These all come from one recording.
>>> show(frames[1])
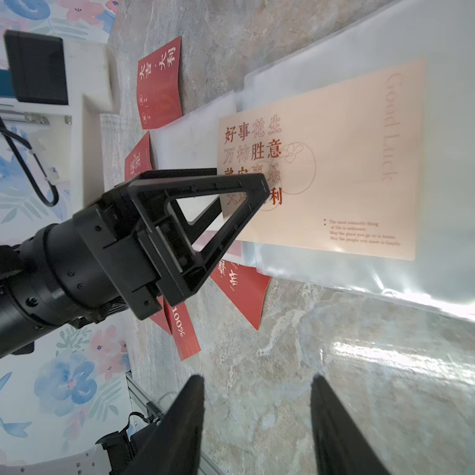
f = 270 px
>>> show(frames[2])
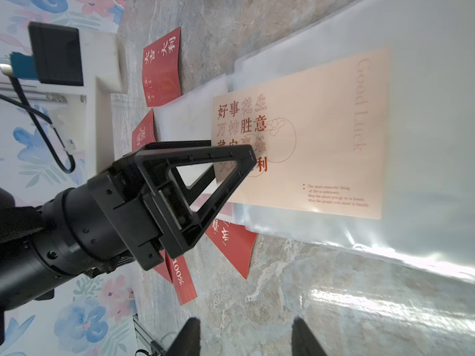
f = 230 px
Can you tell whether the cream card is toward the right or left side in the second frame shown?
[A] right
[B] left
[A] right
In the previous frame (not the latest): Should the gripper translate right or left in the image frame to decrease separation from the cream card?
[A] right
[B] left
[A] right
